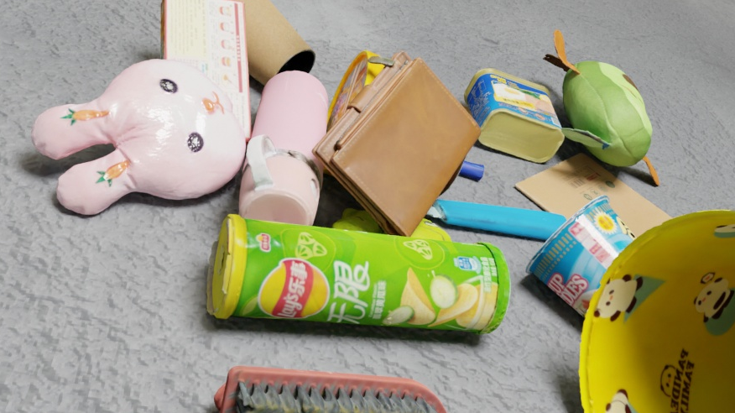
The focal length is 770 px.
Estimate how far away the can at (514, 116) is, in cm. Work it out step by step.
Opposite edges: (464, 100), (564, 134)
True size across the view ≈ 12.0 cm
Apparent size = sqrt((564 - 464)^2 + (134 - 100)^2) = 106 px
Depth = focal length * true size / apparent size = 770 * 12.0 / 106 = 87.2 cm
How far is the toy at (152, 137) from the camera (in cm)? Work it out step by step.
Opposite edges: (55, 191), (236, 115)
True size across the view ≈ 15.6 cm
Apparent size = sqrt((236 - 55)^2 + (191 - 115)^2) = 196 px
Depth = focal length * true size / apparent size = 770 * 15.6 / 196 = 61.3 cm
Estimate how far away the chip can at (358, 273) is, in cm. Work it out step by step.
Opposite edges: (209, 266), (509, 283)
True size across the view ≈ 22.2 cm
Apparent size = sqrt((509 - 209)^2 + (283 - 266)^2) = 300 px
Depth = focal length * true size / apparent size = 770 * 22.2 / 300 = 57.0 cm
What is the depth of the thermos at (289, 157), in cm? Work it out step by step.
Opposite edges: (296, 70), (275, 221)
True size across the view ≈ 13.0 cm
Apparent size = sqrt((296 - 275)^2 + (221 - 70)^2) = 152 px
Depth = focal length * true size / apparent size = 770 * 13.0 / 152 = 65.9 cm
